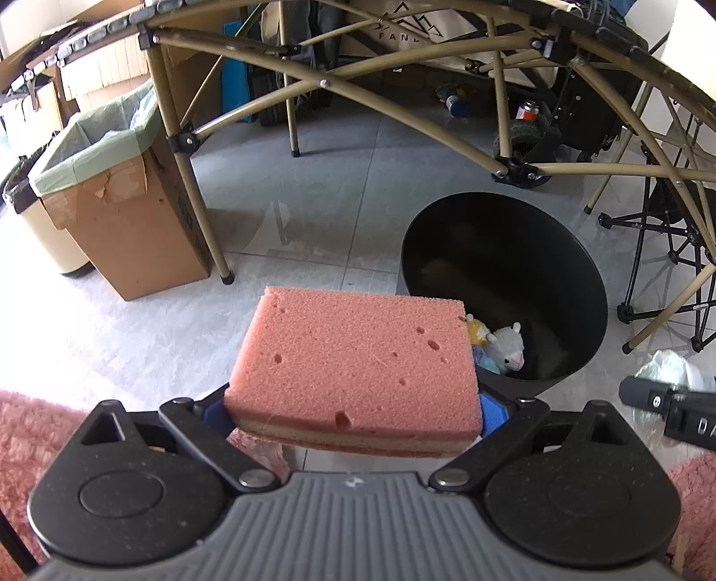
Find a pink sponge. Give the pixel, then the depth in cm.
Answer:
(354, 367), 12.4 cm

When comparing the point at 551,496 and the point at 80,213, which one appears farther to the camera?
the point at 80,213

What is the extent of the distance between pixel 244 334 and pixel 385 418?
0.481 meters

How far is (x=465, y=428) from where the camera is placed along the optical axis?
0.105 metres

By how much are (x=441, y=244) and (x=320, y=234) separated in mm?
342

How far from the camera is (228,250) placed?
0.644 m

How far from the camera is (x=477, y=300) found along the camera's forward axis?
0.487 meters

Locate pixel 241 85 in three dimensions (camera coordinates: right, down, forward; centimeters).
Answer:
(-34.9, -65.1, 82.6)

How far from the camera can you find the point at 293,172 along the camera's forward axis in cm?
78.3

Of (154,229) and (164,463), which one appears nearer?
(164,463)

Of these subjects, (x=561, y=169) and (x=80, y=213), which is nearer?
(x=561, y=169)

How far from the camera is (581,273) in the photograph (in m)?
0.305

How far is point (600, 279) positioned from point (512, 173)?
0.471ft

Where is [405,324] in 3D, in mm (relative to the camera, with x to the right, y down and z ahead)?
(21, 11, 140)

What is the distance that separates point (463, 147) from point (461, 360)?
24.7 centimetres

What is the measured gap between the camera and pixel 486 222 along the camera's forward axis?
0.366 m

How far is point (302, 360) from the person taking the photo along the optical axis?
125 mm

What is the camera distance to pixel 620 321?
0.565m
